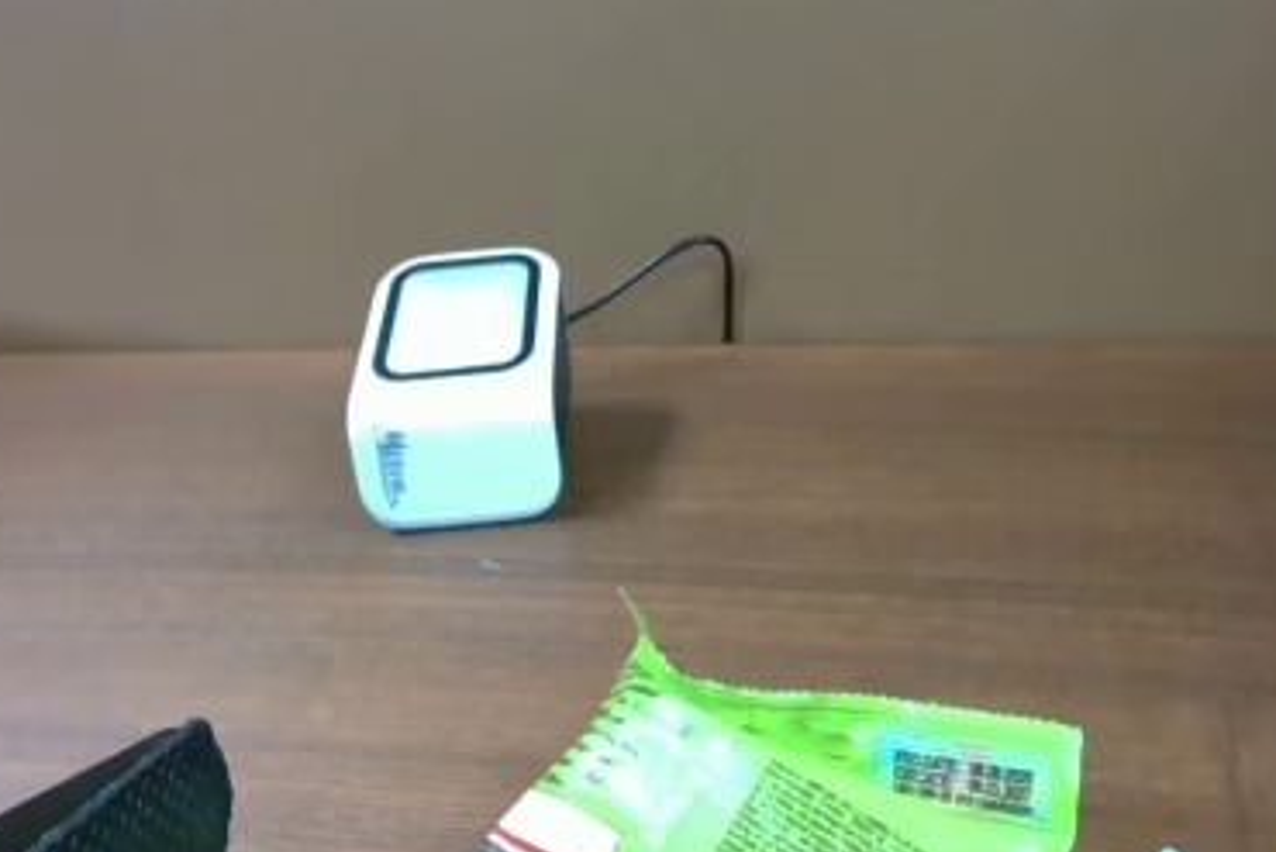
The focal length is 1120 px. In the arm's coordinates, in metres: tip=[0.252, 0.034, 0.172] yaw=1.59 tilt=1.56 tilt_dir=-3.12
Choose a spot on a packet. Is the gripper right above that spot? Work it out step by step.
Packet: pixel (781, 843)
Going straight down, the gripper lands: below the picture
Error right in the picture ≈ -0.006 m
Error up in the picture ≈ 0.108 m
Picture right, in the arm's axes = (cos(yaw), sin(yaw)) = (cos(1.59), sin(1.59)) = (-0.019, 1.000)
Picture up, in the arm's axes = (-sin(yaw), cos(yaw)) = (-1.000, -0.019)
Move = error right · picture right + error up · picture up = -0.006 · (-0.019, 1.000) + 0.108 · (-1.000, -0.019) = (-0.108, -0.008) m
Target = tip + move = (0.252, 0.034) + (-0.108, -0.008) = (0.144, 0.026) m
Distance to move = √((-0.108)² + (-0.008)²) = 0.108 m
Lined up (within 0.02 m)? 0.108 ≥ 0.02, so no
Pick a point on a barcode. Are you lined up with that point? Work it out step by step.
Barcode: pixel (963, 781)
Going straight down, the gripper lands: below the picture
Error right in the picture ≈ 0.035 m
Error up in the picture ≈ 0.116 m
Picture right, in the arm's axes = (cos(yaw), sin(yaw)) = (cos(1.59), sin(1.59)) = (-0.019, 1.000)
Picture up, in the arm's axes = (-sin(yaw), cos(yaw)) = (-1.000, -0.019)
Move = error right · picture right + error up · picture up = 0.035 · (-0.019, 1.000) + 0.116 · (-1.000, -0.019) = (-0.117, 0.033) m
Target = tip + move = (0.252, 0.034) + (-0.117, 0.033) = (0.135, 0.067) m
Distance to move = √((-0.117)² + 0.033²) = 0.122 m
Lined up (within 0.02 m)? 0.122 ≥ 0.02, so no
